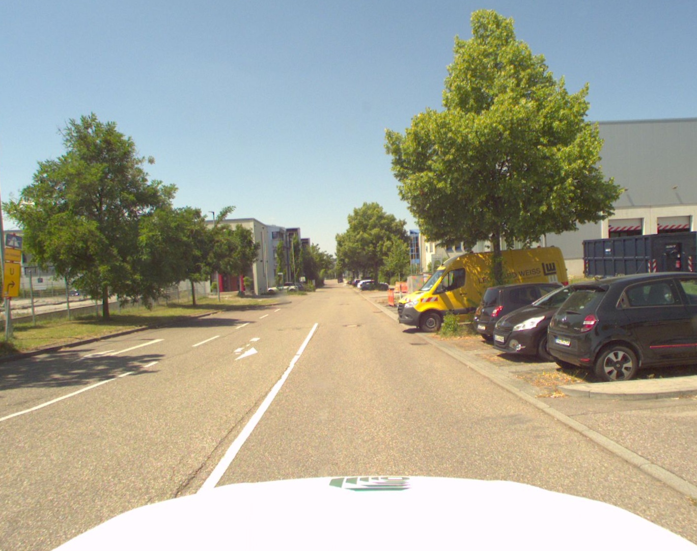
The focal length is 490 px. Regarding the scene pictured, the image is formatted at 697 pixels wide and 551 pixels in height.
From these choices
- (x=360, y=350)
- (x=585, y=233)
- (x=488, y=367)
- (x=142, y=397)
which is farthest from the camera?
(x=585, y=233)

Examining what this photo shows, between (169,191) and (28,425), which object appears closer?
(28,425)

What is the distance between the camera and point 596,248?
29.7 meters

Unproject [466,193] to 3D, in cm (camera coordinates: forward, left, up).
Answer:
(1328, -318, 216)

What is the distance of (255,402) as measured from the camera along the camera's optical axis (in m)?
7.21

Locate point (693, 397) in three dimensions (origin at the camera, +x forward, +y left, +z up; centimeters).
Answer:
(586, -421, -147)

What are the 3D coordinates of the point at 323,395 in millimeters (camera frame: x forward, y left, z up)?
(7483, 372, -1804)

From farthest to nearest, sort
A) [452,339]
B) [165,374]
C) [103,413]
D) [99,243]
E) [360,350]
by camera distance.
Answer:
[99,243], [452,339], [360,350], [165,374], [103,413]

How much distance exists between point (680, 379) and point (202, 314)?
26896mm

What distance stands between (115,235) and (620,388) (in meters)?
20.3

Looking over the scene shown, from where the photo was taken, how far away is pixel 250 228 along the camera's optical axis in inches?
2484

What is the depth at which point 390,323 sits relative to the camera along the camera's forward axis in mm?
21308

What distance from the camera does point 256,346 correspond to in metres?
14.7

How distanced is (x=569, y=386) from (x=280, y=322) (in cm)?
1868

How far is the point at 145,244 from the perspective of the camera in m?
20.4

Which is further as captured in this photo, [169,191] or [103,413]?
[169,191]

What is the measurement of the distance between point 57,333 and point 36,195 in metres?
6.11

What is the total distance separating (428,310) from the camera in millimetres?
16809

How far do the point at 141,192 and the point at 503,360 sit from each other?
19309 millimetres

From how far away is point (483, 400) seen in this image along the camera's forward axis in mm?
6776

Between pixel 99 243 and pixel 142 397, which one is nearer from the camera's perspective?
pixel 142 397

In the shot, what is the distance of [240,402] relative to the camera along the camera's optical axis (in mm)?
7250

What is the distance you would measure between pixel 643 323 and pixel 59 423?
8.12 m
